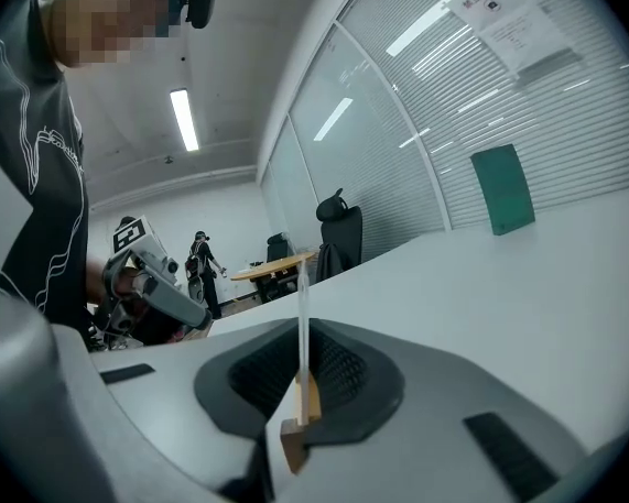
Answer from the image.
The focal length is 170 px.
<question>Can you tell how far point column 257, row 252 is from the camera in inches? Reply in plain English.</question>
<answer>From where the picture was taken, point column 257, row 252 is about 148.2 in away.</answer>
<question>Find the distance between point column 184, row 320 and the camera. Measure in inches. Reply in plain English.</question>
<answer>Point column 184, row 320 appears at a camera distance of 6.0 in.</answer>
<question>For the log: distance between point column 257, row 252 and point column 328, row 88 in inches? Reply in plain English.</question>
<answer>The segment joining point column 257, row 252 and point column 328, row 88 has a length of 134.3 in.</answer>
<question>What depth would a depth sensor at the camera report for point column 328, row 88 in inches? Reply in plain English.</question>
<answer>Relative to the camera, point column 328, row 88 sits at a depth of 38.9 in.</answer>
